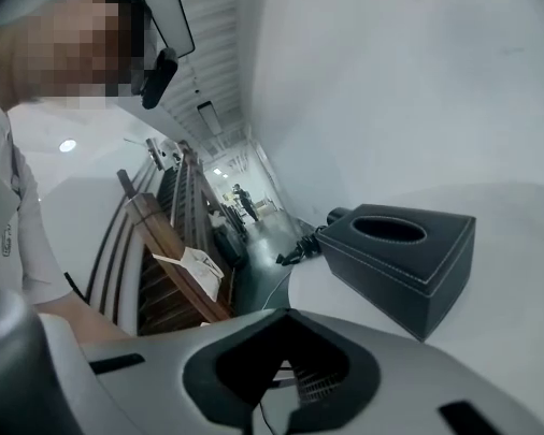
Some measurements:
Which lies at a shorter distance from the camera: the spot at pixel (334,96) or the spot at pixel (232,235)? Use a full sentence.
Comparing the spot at pixel (334,96) and the spot at pixel (232,235), the smaller distance from the camera belongs to the spot at pixel (334,96).
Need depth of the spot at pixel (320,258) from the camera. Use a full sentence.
From the viewpoint of this photo, the spot at pixel (320,258) is 0.36 m away.
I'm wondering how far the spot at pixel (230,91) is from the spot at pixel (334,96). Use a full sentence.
In the real scene, the spot at pixel (334,96) and the spot at pixel (230,91) are separated by 2.37 m, point to point.
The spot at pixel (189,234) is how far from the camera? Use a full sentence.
From where the picture was taken, the spot at pixel (189,234) is about 1.43 m away.
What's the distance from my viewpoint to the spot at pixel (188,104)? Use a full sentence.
From the viewpoint of this photo, the spot at pixel (188,104) is 2.09 m away.
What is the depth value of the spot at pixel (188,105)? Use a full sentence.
The depth of the spot at pixel (188,105) is 2.11 m.
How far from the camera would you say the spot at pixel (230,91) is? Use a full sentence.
The camera sees the spot at pixel (230,91) at a depth of 2.29 m.
